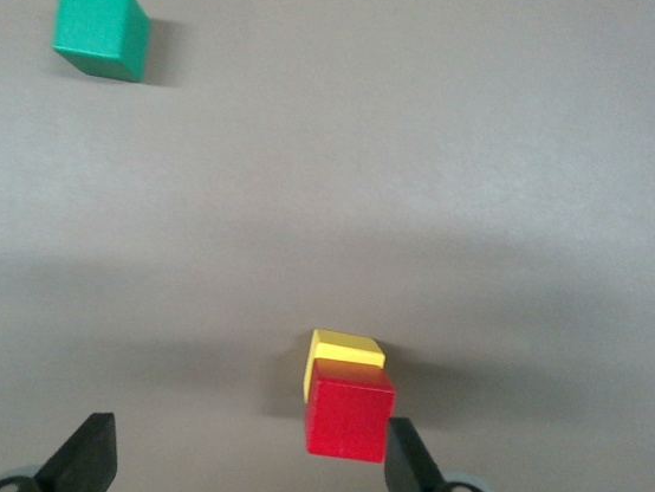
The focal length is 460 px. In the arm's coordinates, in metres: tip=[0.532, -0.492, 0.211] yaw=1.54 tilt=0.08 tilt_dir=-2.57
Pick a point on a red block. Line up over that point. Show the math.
Red block: at (351, 396)
Going straight down, the gripper lands at: (280, 339)
Offset right in the image ≈ 0.049 m
Offset up in the image ≈ -0.021 m
Image right, in the arm's axes = (cos(yaw), sin(yaw)) = (cos(1.54), sin(1.54)) = (0.031, 1.000)
Image up, in the arm's axes = (-sin(yaw), cos(yaw)) = (-1.000, 0.031)
Move = offset right × image right + offset up × image up = 0.049 × (0.031, 1.000) + (-0.021) × (-1.000, 0.031) = (0.023, 0.048) m
New position = tip + move = (0.532, -0.492) + (0.023, 0.048) = (0.555, -0.444) m
Distance to move = √(0.023² + 0.048²) = 0.053 m
Lined up before moving (within 0.02 m)? 0.053 ≥ 0.02, so no
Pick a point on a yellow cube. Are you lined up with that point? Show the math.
Yellow cube: at (336, 345)
Going straight down, the gripper lands at: (280, 339)
Offset right in the image ≈ 0.043 m
Offset up in the image ≈ 0.003 m
Image right, in the arm's axes = (cos(yaw), sin(yaw)) = (cos(1.54), sin(1.54)) = (0.031, 1.000)
Image up, in the arm's axes = (-sin(yaw), cos(yaw)) = (-1.000, 0.031)
Move = offset right × image right + offset up × image up = 0.043 × (0.031, 1.000) + 0.003 × (-1.000, 0.031) = (-0.002, 0.043) m
New position = tip + move = (0.532, -0.492) + (-0.002, 0.043) = (0.530, -0.449) m
Distance to move = √((-0.002)² + 0.043²) = 0.043 m
Lined up (within 0.02 m)? 0.043 ≥ 0.02, so no
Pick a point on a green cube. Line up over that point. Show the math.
Green cube: at (102, 32)
Going straight down, the gripper lands at: (280, 339)
Offset right in the image ≈ -0.117 m
Offset up in the image ≈ 0.229 m
Image right, in the arm's axes = (cos(yaw), sin(yaw)) = (cos(1.54), sin(1.54)) = (0.031, 1.000)
Image up, in the arm's axes = (-sin(yaw), cos(yaw)) = (-1.000, 0.031)
Move = offset right × image right + offset up × image up = -0.117 × (0.031, 1.000) + 0.229 × (-1.000, 0.031) = (-0.233, -0.110) m
New position = tip + move = (0.532, -0.492) + (-0.233, -0.110) = (0.299, -0.602) m
Distance to move = √((-0.233)² + (-0.110)²) = 0.258 m
Lined up before moving (within 0.02 m)? 0.258 ≥ 0.02, so no
